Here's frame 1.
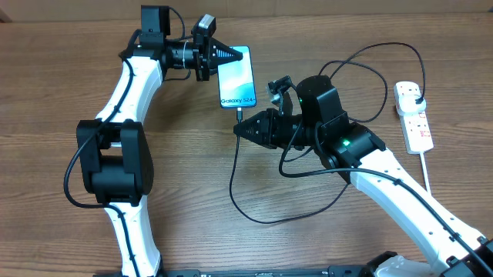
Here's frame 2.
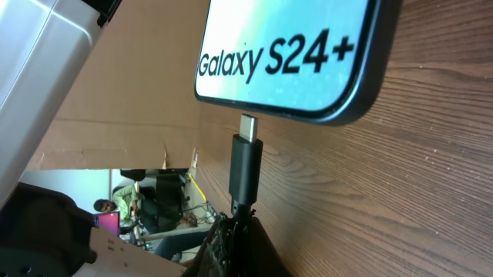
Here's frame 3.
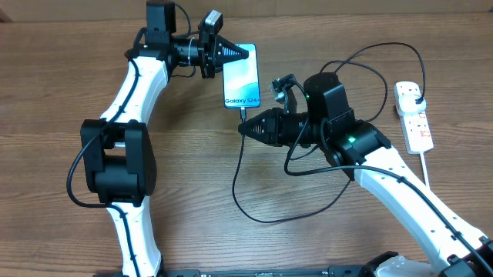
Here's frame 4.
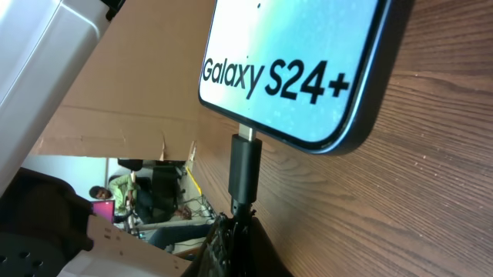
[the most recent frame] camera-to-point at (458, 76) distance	23.6 cm.
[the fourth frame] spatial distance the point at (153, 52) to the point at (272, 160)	52.8 cm.
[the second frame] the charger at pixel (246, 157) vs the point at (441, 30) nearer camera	The charger at pixel (246, 157).
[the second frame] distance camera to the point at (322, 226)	37.2 cm.
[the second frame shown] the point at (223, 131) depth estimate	70.5 cm.
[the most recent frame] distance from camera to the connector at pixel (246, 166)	8.6 cm.
